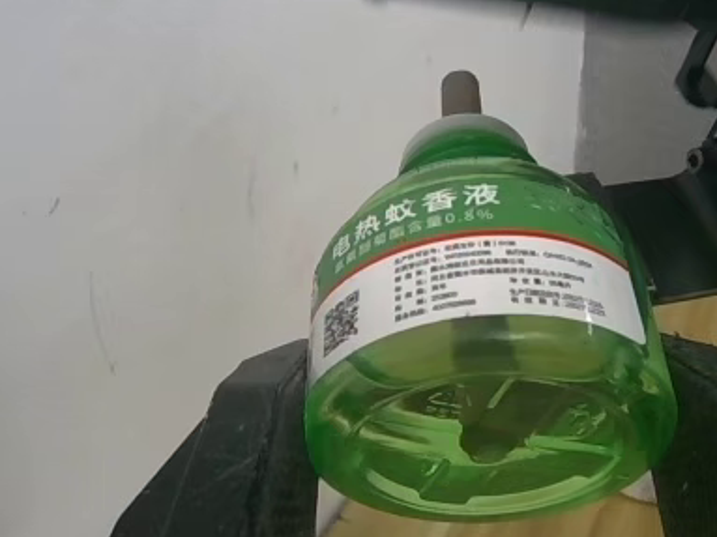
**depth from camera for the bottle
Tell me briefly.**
67 millimetres.

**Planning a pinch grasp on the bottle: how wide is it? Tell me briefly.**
Approximately 43 millimetres.

